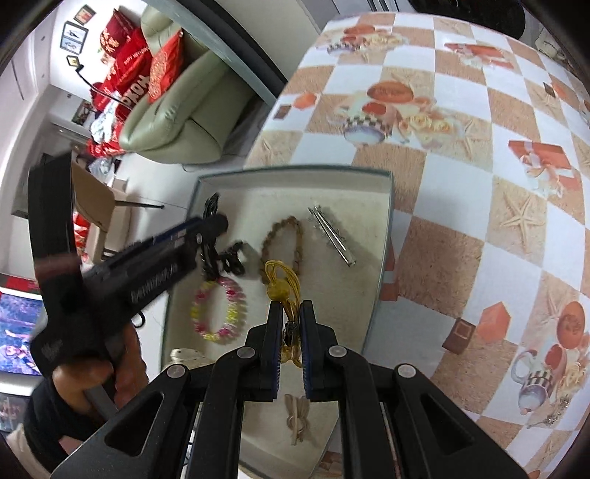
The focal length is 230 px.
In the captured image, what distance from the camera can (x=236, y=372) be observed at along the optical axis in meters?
0.065

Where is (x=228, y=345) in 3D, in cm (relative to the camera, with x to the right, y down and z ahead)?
(-6.3, 9.7, 21.6)

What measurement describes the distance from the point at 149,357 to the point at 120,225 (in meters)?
1.150

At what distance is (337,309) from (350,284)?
0.023 metres

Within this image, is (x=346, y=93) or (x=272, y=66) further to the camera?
(x=272, y=66)

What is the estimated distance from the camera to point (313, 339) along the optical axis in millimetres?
86

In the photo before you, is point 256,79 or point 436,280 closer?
point 436,280

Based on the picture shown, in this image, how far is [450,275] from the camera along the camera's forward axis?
14.0 centimetres

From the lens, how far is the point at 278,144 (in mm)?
241

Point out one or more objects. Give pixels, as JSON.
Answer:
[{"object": "pink-yellow bracelet", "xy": [218, 313]}, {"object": "yellow cord", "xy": [281, 283]}]

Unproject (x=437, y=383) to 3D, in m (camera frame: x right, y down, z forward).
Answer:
(0.115, 0.102, 0.126)

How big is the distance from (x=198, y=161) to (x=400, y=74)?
1.041 metres

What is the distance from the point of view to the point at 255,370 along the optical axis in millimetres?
72

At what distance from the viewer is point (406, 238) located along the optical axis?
162 mm

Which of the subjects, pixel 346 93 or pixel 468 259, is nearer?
pixel 468 259

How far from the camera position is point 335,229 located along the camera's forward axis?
0.617 ft

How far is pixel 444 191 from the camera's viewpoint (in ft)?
0.493

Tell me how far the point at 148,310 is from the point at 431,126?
5.476 feet
